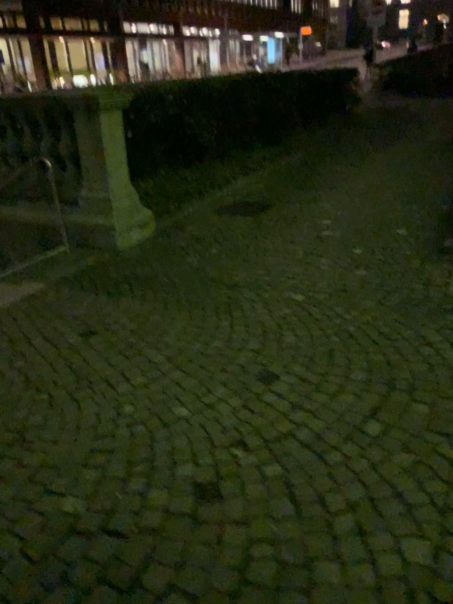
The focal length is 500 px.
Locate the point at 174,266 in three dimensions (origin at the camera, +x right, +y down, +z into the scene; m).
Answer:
(-0.45, -0.26, 4.45)

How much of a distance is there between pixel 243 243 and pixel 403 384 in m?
2.34

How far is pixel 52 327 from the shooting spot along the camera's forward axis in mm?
3506

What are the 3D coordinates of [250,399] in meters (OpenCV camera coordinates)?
(0.13, 0.53, 2.58)

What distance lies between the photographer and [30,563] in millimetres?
1765

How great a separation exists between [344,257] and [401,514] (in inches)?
108

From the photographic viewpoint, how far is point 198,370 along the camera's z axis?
2.85 meters

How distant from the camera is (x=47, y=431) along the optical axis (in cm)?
242

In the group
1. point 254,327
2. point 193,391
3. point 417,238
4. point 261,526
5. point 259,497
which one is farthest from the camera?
point 417,238

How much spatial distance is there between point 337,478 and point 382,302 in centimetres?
185

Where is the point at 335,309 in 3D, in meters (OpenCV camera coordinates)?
(0.78, 0.10, 3.53)

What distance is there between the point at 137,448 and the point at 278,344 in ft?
3.86

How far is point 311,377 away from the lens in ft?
9.00

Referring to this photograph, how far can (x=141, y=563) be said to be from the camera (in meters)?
1.77

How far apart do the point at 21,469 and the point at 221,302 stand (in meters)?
1.91

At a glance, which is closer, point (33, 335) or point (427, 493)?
point (427, 493)

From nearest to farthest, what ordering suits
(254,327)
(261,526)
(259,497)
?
(261,526), (259,497), (254,327)

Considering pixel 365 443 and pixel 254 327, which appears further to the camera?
pixel 254 327

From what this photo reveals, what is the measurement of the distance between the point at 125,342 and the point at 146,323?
0.28 meters

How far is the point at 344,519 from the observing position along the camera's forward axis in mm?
1843

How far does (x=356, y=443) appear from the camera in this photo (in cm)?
223

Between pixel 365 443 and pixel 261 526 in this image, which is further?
pixel 365 443

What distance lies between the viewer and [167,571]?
175cm
